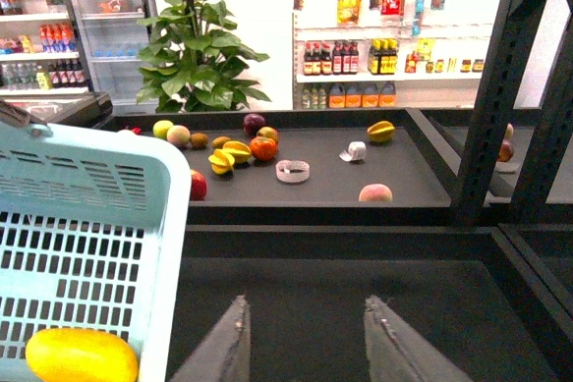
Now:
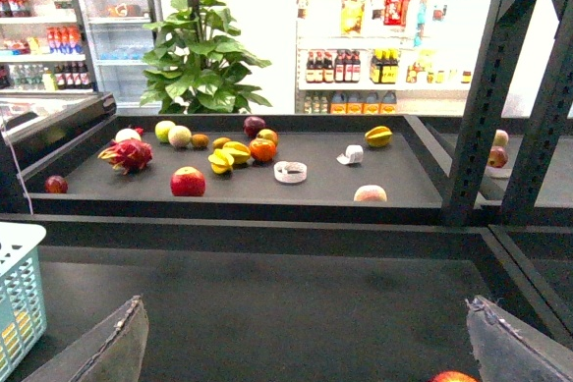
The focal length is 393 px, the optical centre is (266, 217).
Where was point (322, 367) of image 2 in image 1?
[335, 378]
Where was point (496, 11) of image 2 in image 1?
[508, 5]
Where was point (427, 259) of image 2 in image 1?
[436, 261]
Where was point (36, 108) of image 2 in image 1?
[31, 109]
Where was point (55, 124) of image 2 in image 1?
hidden
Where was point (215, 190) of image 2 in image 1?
[217, 192]
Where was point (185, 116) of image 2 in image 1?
[183, 114]
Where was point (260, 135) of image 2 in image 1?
[261, 133]
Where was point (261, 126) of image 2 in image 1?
[261, 123]
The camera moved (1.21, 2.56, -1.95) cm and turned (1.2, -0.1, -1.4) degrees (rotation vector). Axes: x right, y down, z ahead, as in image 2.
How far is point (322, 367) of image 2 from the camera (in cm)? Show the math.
Match in image 1: (335, 378)
Lens distortion: small
With the camera's turn undone = (335, 378) rotated by (-1.2, 0.1, 1.4) degrees = (332, 389)
Shift in y = 389 − 367 = 22 px
Pixels from centre = 389 − 217 = 172 px
Depth = (focal length × move down − pixels from centre × move ahead) / shift = (393 × 2.56 − 172 × (-1.95)) / 22 = (1006.08 − (-335.4)) / 22 = 1341.48 / 22 = 61.0 cm
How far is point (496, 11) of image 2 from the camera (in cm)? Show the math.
Match in image 1: (508, 5)
Lens distortion: small
With the camera's turn undone = (508, 5) rotated by (-1.2, 0.1, 1.4) degrees = (511, 21)
Shift in x = 511 − 496 = 15 px
Pixels from centre = 511 − 266 = 245 px
Depth = (focal length × move right − pixels from centre × move ahead) / shift = (393 × 1.21 − 245 × (-1.95)) / 15 = (475.53 − (-477.75)) / 15 = 953.28 / 15 = 63.6 cm
